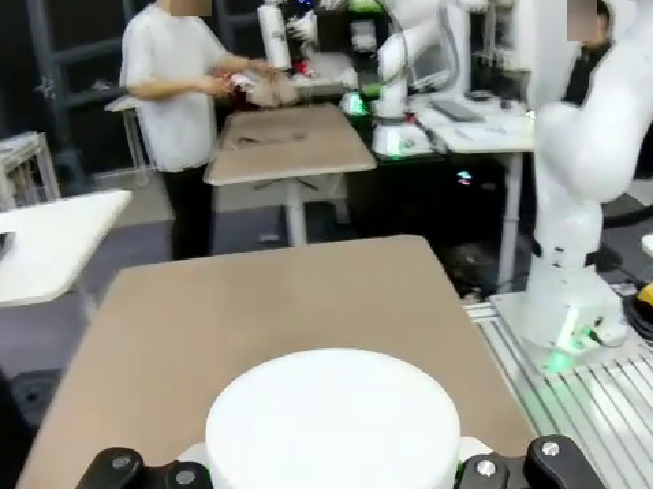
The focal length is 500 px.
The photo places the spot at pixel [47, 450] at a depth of 502 mm.
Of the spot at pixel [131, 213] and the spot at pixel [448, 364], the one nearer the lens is the spot at pixel [448, 364].
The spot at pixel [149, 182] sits 4295 mm from the camera.
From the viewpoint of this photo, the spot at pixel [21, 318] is 2333 mm away.
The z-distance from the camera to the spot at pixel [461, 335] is 650 mm.
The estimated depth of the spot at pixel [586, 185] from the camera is 611 mm.
